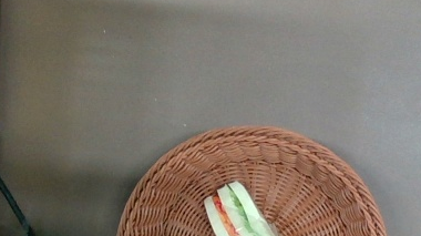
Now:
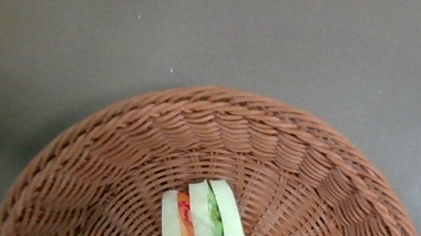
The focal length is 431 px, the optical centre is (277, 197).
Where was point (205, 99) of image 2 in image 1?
[209, 138]
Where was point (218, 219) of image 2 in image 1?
[240, 205]
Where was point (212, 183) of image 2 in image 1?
[230, 185]
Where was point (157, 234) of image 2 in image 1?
[208, 225]
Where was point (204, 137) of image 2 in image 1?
[217, 159]
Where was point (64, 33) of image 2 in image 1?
[116, 124]
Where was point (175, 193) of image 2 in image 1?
[211, 198]
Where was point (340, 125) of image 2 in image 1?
[298, 123]
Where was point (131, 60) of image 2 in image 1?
[159, 127]
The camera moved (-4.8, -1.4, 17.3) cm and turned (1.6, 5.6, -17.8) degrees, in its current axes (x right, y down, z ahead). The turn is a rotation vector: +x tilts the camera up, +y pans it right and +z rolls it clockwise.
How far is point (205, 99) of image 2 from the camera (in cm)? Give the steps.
Match in image 1: (209, 138)
Lens distortion: small
With the camera's turn undone = (209, 138) rotated by (-1.6, -5.6, 17.8) degrees = (186, 124)
Disparity in y = 124 - 99 = 25 px
Pixels from centre = 124 - 197 = -73 px
Depth = (focal length * move down - pixels from centre * move ahead) / disparity = (431 * (-1.4) - (-73) * 17.3) / 25 = (-603.4 - (-1262.9)) / 25 = 659.5 / 25 = 26.4 cm
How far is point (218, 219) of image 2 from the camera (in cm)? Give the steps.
Match in image 1: (240, 205)
Lens distortion: small
With the camera's turn undone = (240, 205) rotated by (-1.6, -5.6, 17.8) degrees = (195, 199)
Disparity in x = 195 - 218 = -23 px
Pixels from centre = 195 - 277 = -82 px
Depth = (focal length * move right - pixels from centre * move ahead) / disparity = (431 * (-4.8) - (-82) * 17.3) / (-23) = (-2068.8 - (-1418.6)) / (-23) = -650.2 / (-23) = 28.3 cm
